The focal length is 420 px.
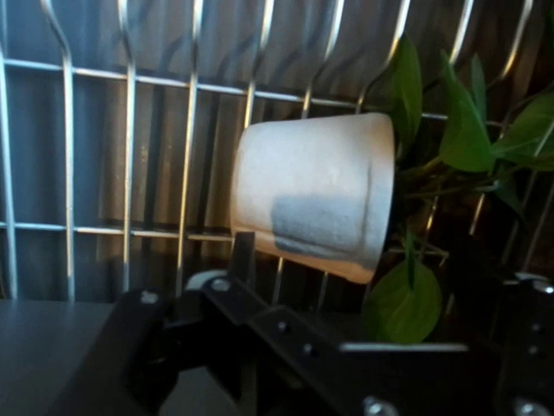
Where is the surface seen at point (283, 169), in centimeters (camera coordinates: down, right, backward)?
(-1.7, 0.3, -18.8)

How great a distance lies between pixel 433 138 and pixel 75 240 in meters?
0.21

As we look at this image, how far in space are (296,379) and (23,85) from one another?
0.709 ft

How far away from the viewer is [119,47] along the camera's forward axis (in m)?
0.22

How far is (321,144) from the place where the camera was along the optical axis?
0.19 meters

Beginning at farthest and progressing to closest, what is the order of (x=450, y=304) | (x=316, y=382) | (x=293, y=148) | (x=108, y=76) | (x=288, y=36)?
(x=450, y=304) > (x=288, y=36) > (x=108, y=76) > (x=293, y=148) > (x=316, y=382)

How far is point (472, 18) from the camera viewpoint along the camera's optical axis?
0.25m

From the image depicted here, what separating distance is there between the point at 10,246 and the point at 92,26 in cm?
12.6

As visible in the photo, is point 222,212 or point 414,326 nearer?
point 414,326

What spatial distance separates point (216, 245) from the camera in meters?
0.26

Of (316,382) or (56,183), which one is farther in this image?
(56,183)

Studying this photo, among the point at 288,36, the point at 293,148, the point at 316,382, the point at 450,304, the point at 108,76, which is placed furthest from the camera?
the point at 450,304

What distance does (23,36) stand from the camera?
21.4 cm

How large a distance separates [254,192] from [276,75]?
83 millimetres

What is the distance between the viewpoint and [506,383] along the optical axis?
7.5 cm

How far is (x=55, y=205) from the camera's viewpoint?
0.24m

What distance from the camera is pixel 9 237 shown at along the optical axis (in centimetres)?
22.9

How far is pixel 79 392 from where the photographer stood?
3.18 inches

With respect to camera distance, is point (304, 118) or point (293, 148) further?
point (304, 118)

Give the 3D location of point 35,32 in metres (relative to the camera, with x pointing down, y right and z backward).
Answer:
(-0.089, -0.123, -0.215)

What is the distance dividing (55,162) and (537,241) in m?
0.28

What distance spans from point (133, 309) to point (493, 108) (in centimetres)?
24.4

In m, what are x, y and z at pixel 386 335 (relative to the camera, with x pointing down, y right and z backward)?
(0.060, 0.052, -0.201)
